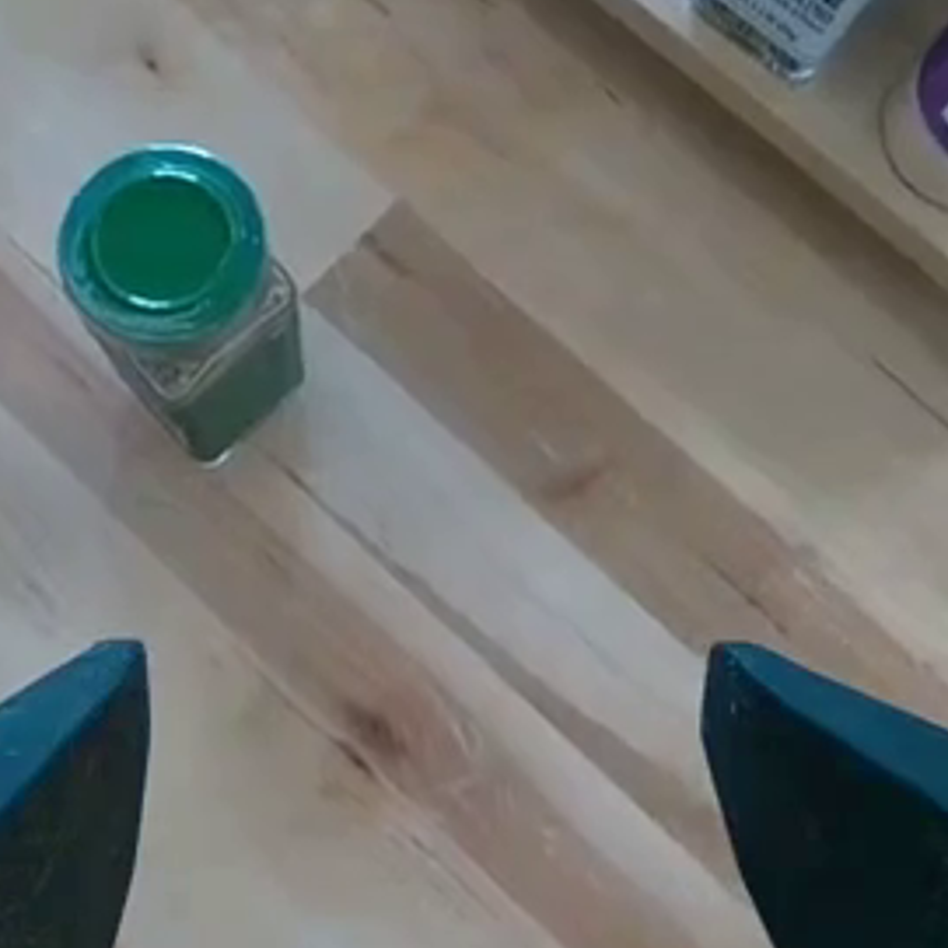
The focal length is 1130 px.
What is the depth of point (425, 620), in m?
0.333
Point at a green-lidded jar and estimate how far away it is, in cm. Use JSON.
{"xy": [176, 281], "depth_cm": 23.8}
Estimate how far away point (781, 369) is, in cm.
34.5
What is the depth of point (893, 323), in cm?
34.7
